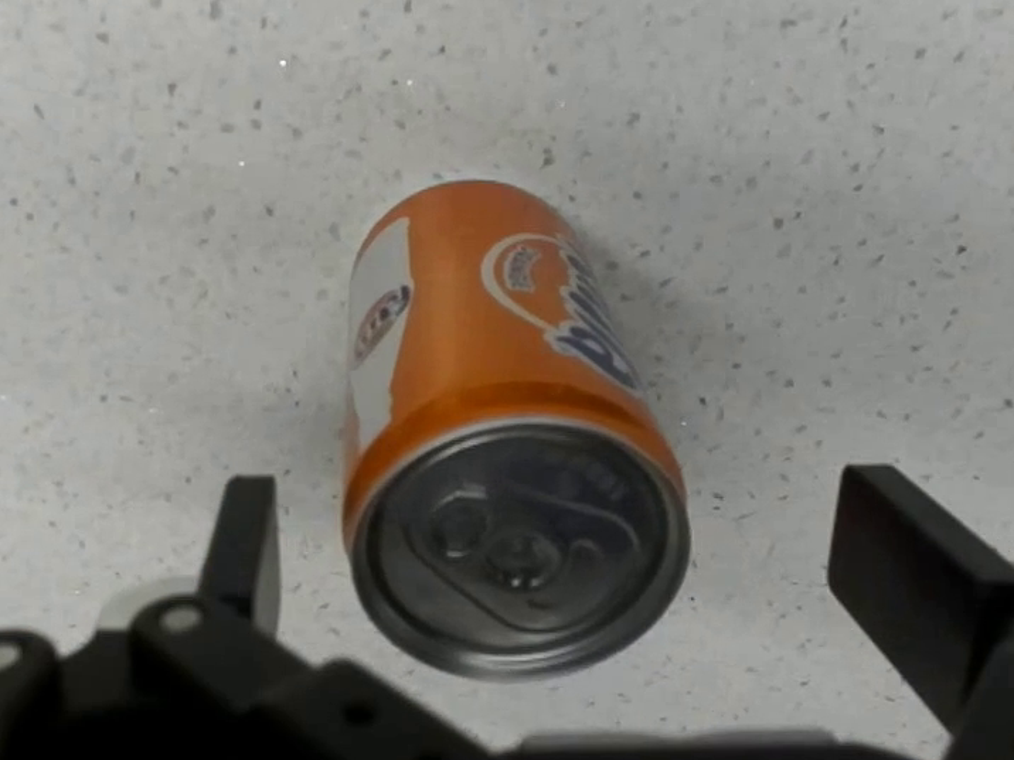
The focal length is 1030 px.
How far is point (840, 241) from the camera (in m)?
0.247
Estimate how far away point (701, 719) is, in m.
0.332
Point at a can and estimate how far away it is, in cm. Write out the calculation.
Pixel: (517, 530)
Edges: (344, 450), (645, 407)
Size in the image = sqrt((645 - 344)**2 + (450 - 407)**2) = 304 px
True size ~ 4.9 cm
Depth = focal length * true size / size in the image = 1030 * 4.9 / 304 = 16.6 cm
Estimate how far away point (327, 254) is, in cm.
24.9
